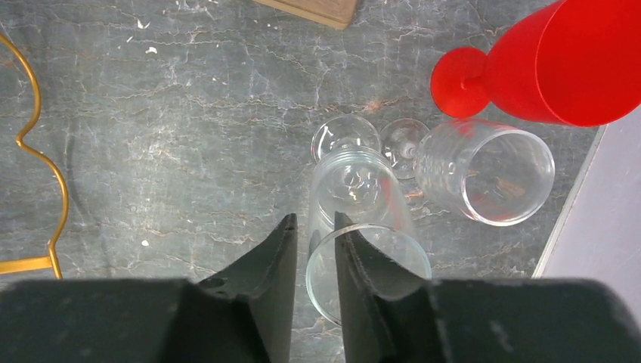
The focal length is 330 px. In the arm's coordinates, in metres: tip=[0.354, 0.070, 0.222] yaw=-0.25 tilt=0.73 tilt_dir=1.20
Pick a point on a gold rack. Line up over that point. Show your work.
Gold rack: pixel (38, 262)
Where the gripper would land: (298, 168)
Offset right in the picture: about -0.250 m
Offset up in the picture: about -0.081 m
Picture right, in the arm's axes = (cos(yaw), sin(yaw)) = (cos(-0.25), sin(-0.25)) = (0.969, -0.247)
Picture up, in the arm's axes = (-sin(yaw), cos(yaw)) = (0.247, 0.969)
Move = offset right * picture right + offset up * picture up = -0.250 * (0.969, -0.247) + (-0.081) * (0.247, 0.969) = (-0.262, -0.017) m
Target = tip + move = (0.354, 0.070) + (-0.262, -0.017) = (0.092, 0.053) m
Length of the move = sqrt((-0.262)^2 + (-0.017)^2) = 0.263 m
Lined up before moving (within 0.02 m)? 0.263 >= 0.02, so no
